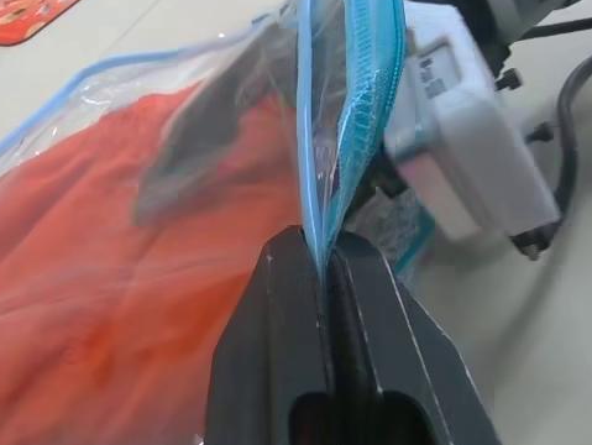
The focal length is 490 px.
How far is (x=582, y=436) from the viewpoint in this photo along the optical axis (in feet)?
0.50

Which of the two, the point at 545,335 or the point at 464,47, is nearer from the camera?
the point at 464,47

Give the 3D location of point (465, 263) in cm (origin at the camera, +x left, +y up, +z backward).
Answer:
(-6.5, -1.6, -19.4)

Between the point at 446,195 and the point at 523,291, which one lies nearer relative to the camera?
the point at 446,195

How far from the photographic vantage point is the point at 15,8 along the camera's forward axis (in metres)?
0.47

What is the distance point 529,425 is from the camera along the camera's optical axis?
0.507ft

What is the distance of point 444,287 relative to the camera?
189 mm

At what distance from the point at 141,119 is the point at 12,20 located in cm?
35.9

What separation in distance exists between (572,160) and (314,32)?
158 mm

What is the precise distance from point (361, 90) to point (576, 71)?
0.700 feet

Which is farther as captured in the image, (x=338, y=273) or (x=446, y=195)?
(x=446, y=195)

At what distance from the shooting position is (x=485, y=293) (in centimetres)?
18.5

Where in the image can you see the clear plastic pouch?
[47,233]

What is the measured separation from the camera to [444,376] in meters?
0.06

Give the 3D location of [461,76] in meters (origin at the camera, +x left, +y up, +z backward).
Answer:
(-0.038, 0.034, -0.114)

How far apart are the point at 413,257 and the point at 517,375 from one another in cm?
5.2

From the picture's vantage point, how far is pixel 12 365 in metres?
0.15

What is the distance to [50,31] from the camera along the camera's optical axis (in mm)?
425
